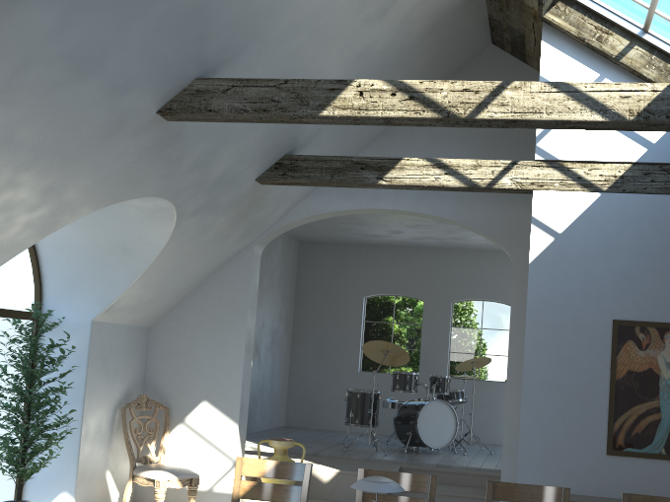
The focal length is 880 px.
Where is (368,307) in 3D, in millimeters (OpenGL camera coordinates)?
(534, -892, -13820)

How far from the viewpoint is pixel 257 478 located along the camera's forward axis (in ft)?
30.2

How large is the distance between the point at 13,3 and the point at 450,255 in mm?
10038

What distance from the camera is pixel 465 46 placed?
816 cm

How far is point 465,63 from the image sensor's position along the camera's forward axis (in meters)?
8.52

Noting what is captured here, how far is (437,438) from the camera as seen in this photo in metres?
11.0

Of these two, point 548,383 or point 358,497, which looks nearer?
point 358,497

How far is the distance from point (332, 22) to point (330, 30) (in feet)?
0.28

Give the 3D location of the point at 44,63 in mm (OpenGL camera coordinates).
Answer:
(-1472, 951, -4586)

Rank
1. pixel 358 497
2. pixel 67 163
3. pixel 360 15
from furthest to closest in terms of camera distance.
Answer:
pixel 360 15, pixel 67 163, pixel 358 497

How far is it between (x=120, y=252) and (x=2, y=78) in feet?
10.8

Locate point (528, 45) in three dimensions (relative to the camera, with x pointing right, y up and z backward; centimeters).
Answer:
(175, 186, -792)

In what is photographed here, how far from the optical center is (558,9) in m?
7.04

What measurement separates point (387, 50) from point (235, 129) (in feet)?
4.85

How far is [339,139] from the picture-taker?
805 centimetres

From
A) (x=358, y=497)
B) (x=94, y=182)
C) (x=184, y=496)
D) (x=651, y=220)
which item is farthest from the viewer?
(x=184, y=496)

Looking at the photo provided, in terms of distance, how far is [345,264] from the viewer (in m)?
13.9

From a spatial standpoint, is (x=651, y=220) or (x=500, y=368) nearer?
(x=651, y=220)

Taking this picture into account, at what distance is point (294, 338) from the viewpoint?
13.9 metres

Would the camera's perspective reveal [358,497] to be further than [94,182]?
No

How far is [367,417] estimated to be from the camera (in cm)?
1117

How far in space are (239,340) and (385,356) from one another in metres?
2.83

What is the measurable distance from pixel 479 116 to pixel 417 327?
868 centimetres
